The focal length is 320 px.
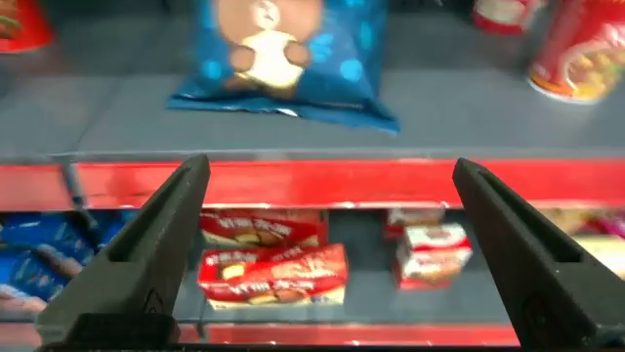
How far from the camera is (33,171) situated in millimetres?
263

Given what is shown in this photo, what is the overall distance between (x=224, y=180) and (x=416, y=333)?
1.611 feet

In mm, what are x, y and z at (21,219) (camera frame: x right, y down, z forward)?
(-514, 72, 564)

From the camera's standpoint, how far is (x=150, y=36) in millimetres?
411

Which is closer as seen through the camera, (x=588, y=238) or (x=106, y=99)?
(x=106, y=99)

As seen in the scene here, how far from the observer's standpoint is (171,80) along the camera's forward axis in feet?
1.110

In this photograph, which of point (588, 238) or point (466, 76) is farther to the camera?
point (588, 238)

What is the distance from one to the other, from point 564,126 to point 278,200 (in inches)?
9.86

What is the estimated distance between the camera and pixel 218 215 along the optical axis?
60.5cm

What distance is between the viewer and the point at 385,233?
67.3 centimetres

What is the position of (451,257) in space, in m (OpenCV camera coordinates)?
(0.233, 0.133, 0.537)

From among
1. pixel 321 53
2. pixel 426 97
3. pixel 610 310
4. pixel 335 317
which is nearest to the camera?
pixel 610 310

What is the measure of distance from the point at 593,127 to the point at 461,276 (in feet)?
1.406

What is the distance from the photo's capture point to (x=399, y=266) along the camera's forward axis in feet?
1.913

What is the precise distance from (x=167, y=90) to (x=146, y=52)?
9.9cm

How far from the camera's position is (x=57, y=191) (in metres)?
0.272

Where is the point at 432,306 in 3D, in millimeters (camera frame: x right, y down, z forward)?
(221, 237, 593)

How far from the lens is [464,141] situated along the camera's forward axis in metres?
0.261

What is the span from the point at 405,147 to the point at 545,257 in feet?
0.609

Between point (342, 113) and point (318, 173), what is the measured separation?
6.0cm

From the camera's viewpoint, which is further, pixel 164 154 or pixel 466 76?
pixel 466 76

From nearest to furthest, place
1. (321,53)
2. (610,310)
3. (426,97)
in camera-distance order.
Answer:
(610,310)
(321,53)
(426,97)

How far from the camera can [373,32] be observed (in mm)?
264
